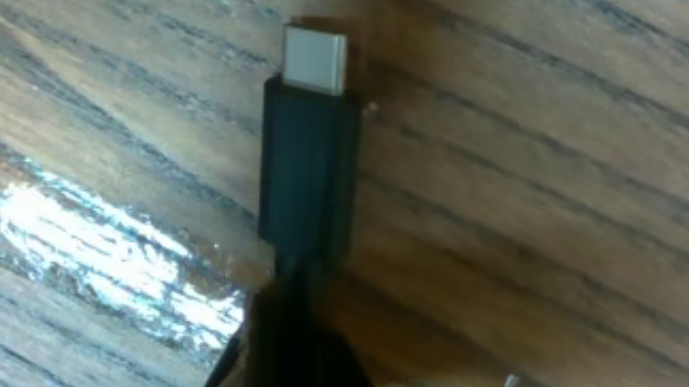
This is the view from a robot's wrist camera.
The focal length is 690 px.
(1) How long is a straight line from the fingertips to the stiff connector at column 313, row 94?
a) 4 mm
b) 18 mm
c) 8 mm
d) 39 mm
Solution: d)
